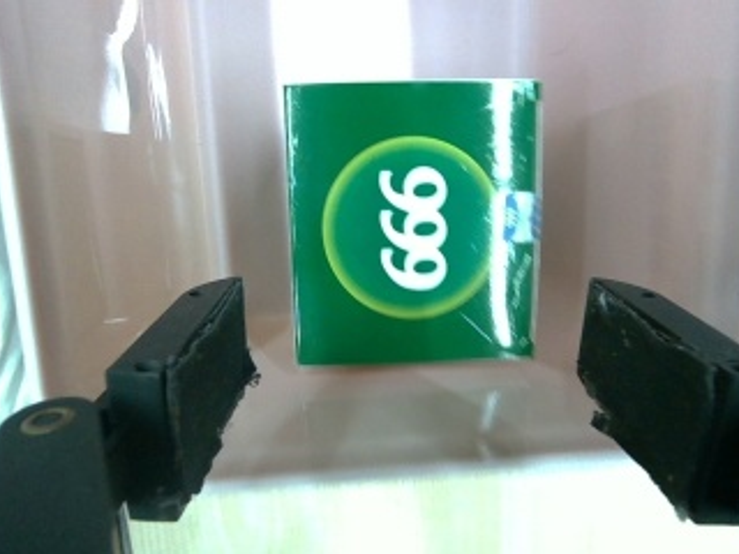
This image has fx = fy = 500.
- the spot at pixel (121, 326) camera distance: 0.229 m.
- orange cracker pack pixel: No orange cracker pack visible.
